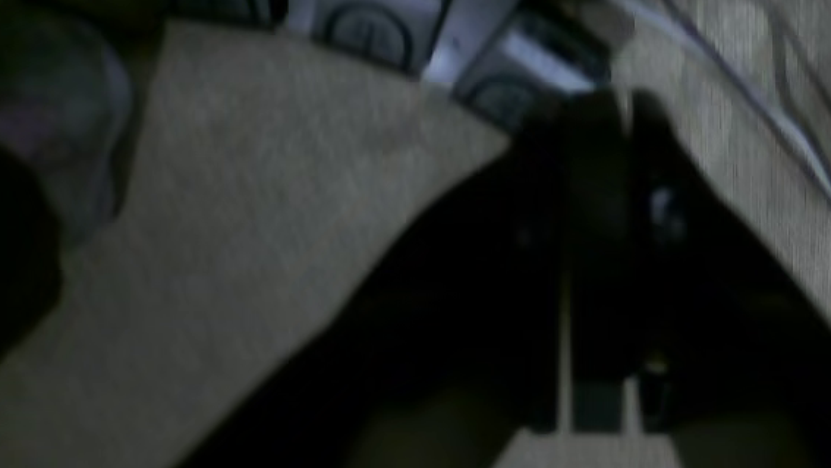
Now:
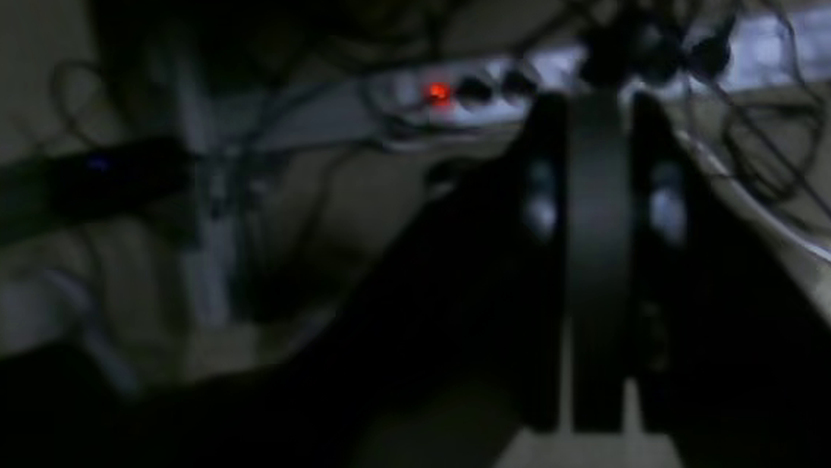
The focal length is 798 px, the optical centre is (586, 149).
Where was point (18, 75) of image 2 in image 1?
out of view
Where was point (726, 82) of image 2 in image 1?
out of view
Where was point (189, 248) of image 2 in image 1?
out of view
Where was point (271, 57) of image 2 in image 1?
out of view
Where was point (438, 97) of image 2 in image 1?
out of view
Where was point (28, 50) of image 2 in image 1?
out of view
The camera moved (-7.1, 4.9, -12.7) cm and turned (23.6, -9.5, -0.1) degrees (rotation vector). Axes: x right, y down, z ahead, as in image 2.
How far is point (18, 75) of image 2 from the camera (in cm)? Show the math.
Match in image 1: out of view, so can't triangulate
Depth ≈ 88.7 cm
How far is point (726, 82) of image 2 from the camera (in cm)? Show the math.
Match in image 1: out of view, so can't triangulate
Depth ≈ 66.6 cm
